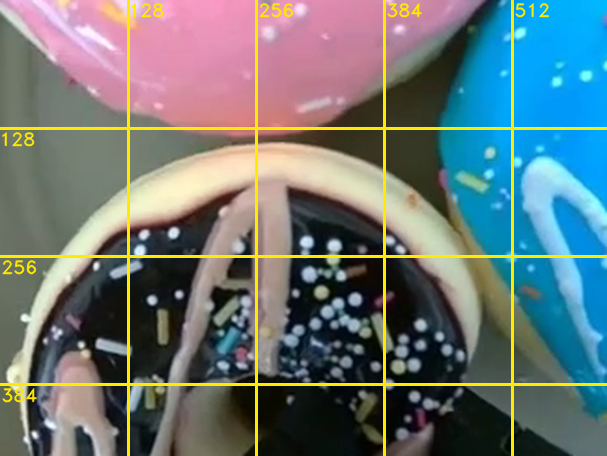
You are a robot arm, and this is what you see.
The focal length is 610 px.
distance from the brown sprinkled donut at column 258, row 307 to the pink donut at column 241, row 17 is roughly three centimetres
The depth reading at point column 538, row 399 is eleven centimetres.
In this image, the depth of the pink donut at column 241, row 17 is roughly seven centimetres.
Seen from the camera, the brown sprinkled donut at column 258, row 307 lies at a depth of eight centimetres.
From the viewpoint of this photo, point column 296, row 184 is eight centimetres away.
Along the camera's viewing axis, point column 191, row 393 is eight centimetres out.
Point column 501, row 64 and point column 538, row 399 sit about seven centimetres from each other.
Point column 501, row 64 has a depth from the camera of seven centimetres.
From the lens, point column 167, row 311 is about eight centimetres away.
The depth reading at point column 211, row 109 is eight centimetres.
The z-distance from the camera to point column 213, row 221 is eight centimetres.
